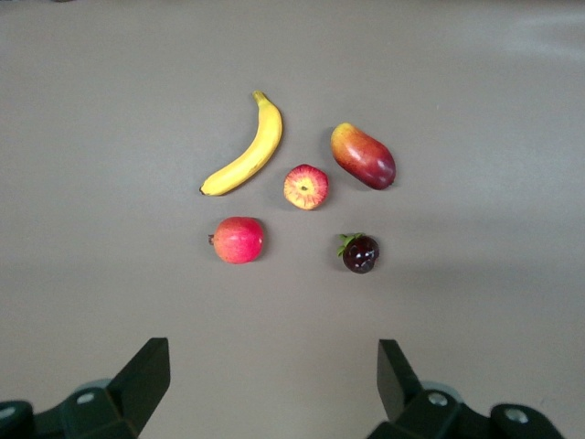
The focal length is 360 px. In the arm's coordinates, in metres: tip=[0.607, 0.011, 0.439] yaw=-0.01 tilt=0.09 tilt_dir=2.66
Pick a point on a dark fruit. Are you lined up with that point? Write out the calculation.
Dark fruit: pixel (360, 249)
Going straight down, the gripper lands at: (309, 247)
Gap right in the image ≈ 0.080 m
Gap up in the image ≈ 0.002 m
Image right, in the arm's axes = (cos(yaw), sin(yaw)) = (cos(-0.01), sin(-0.01)) = (1.000, -0.010)
Image up, in the arm's axes = (-sin(yaw), cos(yaw)) = (0.010, 1.000)
Move = gap right × image right + gap up × image up = 0.080 × (1.000, -0.010) + 0.002 × (0.010, 1.000) = (0.080, 0.001) m
Goal = tip + move = (0.607, 0.011) + (0.080, 0.001) = (0.687, 0.012) m
Distance to move = √(0.080² + 0.001²) = 0.080 m
Lined up (within 0.02 m)? 0.080 ≥ 0.02, so no
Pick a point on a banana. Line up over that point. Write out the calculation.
Banana: pixel (224, 180)
Going straight down, the gripper lands at: (309, 247)
Gap right in the image ≈ -0.135 m
Gap up in the image ≈ 0.113 m
Image right, in the arm's axes = (cos(yaw), sin(yaw)) = (cos(-0.01), sin(-0.01)) = (1.000, -0.010)
Image up, in the arm's axes = (-sin(yaw), cos(yaw)) = (0.010, 1.000)
Move = gap right × image right + gap up × image up = -0.135 × (1.000, -0.010) + 0.113 × (0.010, 1.000) = (-0.134, 0.114) m
Goal = tip + move = (0.607, 0.011) + (-0.134, 0.114) = (0.473, 0.125) m
Distance to move = √((-0.134)² + 0.114²) = 0.176 m
Lined up before the move (within 0.02 m)? 0.176 ≥ 0.02, so no
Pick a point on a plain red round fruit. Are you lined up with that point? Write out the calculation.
Plain red round fruit: pixel (236, 240)
Going straight down, the gripper lands at: (309, 247)
Gap right in the image ≈ -0.110 m
Gap up in the image ≈ 0.020 m
Image right, in the arm's axes = (cos(yaw), sin(yaw)) = (cos(-0.01), sin(-0.01)) = (1.000, -0.010)
Image up, in the arm's axes = (-sin(yaw), cos(yaw)) = (0.010, 1.000)
Move = gap right × image right + gap up × image up = -0.110 × (1.000, -0.010) + 0.020 × (0.010, 1.000) = (-0.110, 0.021) m
Goal = tip + move = (0.607, 0.011) + (-0.110, 0.021) = (0.497, 0.032) m
Distance to move = √((-0.110)² + 0.021²) = 0.112 m
Lined up (within 0.02 m)? 0.112 ≥ 0.02, so no
